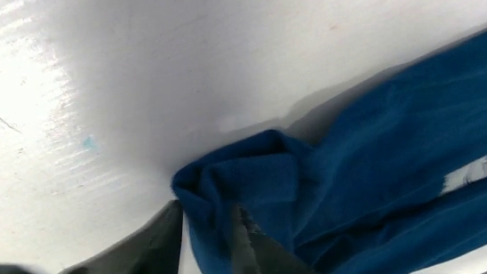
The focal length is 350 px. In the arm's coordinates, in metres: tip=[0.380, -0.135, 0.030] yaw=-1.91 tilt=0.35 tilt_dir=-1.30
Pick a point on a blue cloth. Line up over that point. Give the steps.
Blue cloth: at (392, 197)
Where the gripper would land: (203, 201)
Offset right in the picture: about 0.117 m
Offset up in the picture: about -0.036 m
Picture right, in the arm's axes = (cos(yaw), sin(yaw)) = (cos(-1.91), sin(-1.91)) = (-0.333, -0.943)
Picture up, in the arm's axes = (-sin(yaw), cos(yaw)) = (0.943, -0.333)
Move = offset right * picture right + offset up * picture up = 0.117 * (-0.333, -0.943) + (-0.036) * (0.943, -0.333) = (-0.073, -0.098) m
New position = tip + move = (0.380, -0.135) + (-0.073, -0.098) = (0.307, -0.233) m
Length of the move = sqrt((-0.073)^2 + (-0.098)^2) = 0.122 m
Lined up to begin with (within 0.02 m)? 0.122 >= 0.02, so no
